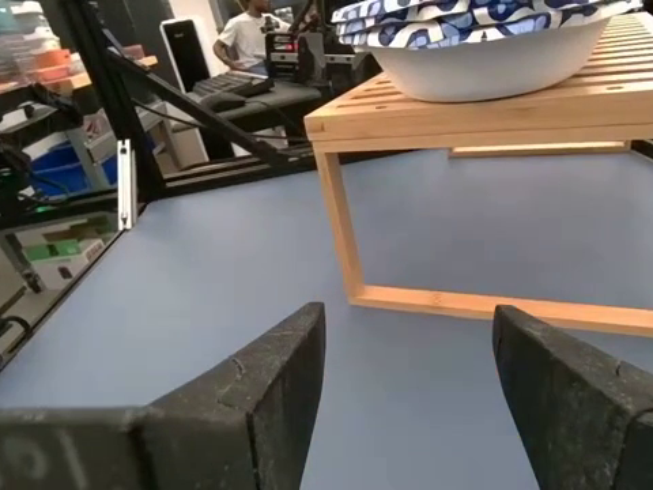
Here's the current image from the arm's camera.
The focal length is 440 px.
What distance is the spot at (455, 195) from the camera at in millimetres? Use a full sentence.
The distance from the camera to the spot at (455, 195) comes out to 562 millimeters.
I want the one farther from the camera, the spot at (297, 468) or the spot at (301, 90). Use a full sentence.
Comparing how far the spot at (297, 468) and the spot at (301, 90) are from the camera, the farther is the spot at (301, 90).
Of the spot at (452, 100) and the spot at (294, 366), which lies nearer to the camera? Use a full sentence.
From the camera's viewpoint, the closer of the spot at (452, 100) and the spot at (294, 366) is the spot at (294, 366).
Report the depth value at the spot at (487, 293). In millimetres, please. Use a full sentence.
The spot at (487, 293) lies at roughly 370 millimeters from the camera.
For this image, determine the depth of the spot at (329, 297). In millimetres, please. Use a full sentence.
The spot at (329, 297) appears at a camera distance of 415 millimeters.
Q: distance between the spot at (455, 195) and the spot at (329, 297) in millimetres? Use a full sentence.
The real-world distance between the spot at (455, 195) and the spot at (329, 297) is approximately 247 millimeters.
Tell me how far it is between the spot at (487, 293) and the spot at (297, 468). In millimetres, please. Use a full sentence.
The 3D distance between the spot at (487, 293) and the spot at (297, 468) comes to 319 millimeters.
